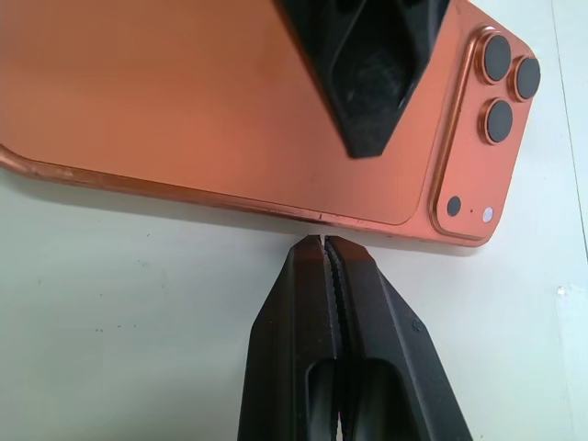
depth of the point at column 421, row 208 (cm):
12.3
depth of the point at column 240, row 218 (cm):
9.5
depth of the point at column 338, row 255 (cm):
7.6
